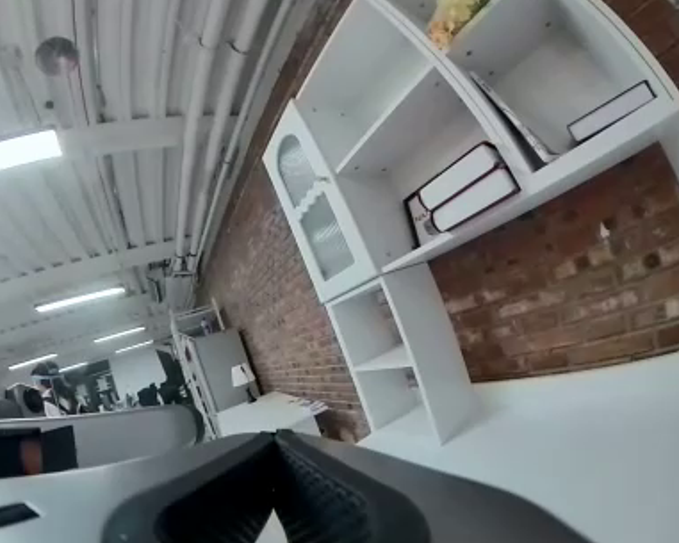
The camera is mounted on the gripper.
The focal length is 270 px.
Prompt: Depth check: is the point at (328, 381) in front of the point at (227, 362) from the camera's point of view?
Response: Yes

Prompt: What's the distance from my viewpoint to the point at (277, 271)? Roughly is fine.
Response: 1.9 m

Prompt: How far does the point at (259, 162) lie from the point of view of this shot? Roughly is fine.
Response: 1.7 m

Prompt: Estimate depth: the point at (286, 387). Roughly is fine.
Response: 2.1 m

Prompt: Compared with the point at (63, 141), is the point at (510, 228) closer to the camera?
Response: Yes

